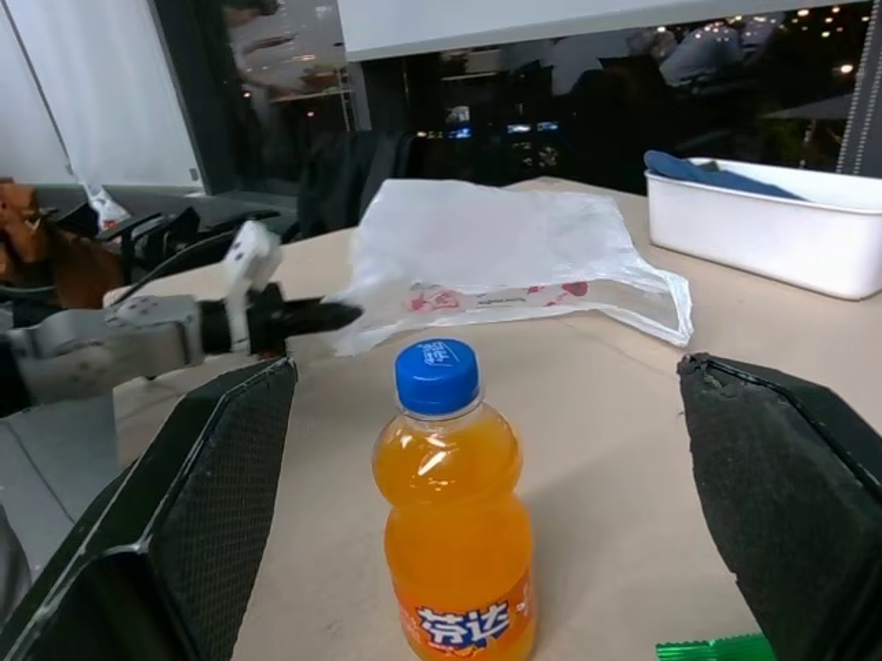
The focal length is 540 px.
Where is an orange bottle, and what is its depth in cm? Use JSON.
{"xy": [449, 510], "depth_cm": 18.4}
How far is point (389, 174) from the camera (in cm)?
101.3
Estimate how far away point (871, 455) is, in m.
0.062
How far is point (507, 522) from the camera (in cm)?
19.3
